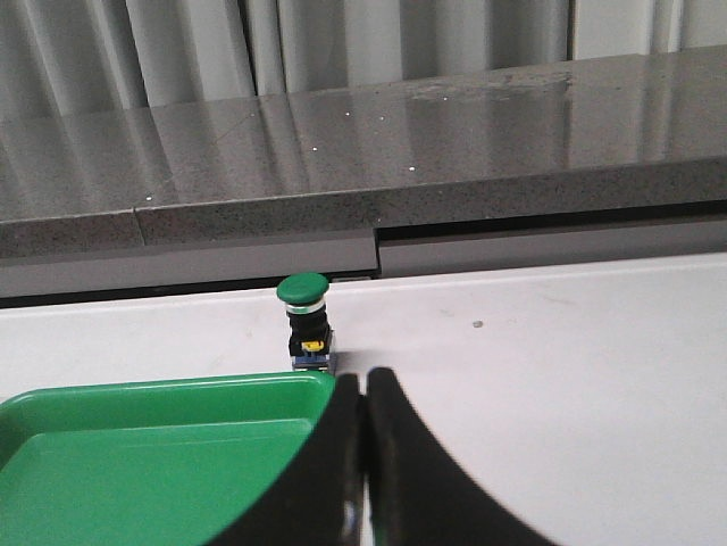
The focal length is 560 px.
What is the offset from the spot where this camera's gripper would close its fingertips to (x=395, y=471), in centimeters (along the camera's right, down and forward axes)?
(0.2, -0.3, -4.0)

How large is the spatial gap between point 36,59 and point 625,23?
1147 mm

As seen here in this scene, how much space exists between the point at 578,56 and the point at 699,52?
0.644 feet

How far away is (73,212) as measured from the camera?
55.5 cm

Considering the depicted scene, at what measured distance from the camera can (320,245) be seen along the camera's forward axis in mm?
552

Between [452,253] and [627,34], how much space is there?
29.03 inches

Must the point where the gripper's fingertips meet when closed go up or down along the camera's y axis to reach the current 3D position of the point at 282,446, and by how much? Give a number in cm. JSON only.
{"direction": "down", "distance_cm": 9.1}

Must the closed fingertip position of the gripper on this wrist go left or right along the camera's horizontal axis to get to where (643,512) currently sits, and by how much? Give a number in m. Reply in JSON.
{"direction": "right", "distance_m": 0.147}

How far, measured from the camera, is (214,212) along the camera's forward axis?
1.747 ft

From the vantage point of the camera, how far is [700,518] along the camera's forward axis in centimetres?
29.1

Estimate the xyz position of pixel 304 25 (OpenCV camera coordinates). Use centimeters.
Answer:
(-10.3, -43.9, 105.6)

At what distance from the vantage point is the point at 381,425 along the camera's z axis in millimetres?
89

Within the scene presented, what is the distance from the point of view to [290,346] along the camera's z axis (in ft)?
1.357

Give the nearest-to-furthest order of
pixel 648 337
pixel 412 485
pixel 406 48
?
pixel 412 485 → pixel 648 337 → pixel 406 48

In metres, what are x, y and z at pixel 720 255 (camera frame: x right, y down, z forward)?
(0.339, -0.004, 0.530)

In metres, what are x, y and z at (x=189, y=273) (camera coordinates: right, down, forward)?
(-0.176, 0.014, 0.579)

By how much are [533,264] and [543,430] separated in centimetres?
22.9

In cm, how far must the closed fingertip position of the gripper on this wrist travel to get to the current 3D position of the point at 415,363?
32.4

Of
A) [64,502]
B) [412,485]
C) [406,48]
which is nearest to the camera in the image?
[412,485]

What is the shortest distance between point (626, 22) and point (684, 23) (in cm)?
10.0

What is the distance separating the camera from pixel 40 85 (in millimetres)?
1185

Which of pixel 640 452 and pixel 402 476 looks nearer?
pixel 402 476

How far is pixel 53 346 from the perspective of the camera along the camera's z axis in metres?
0.522

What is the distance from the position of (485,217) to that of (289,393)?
248 mm

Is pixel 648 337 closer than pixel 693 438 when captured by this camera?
No

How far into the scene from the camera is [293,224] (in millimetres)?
533

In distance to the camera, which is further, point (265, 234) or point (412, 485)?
point (265, 234)
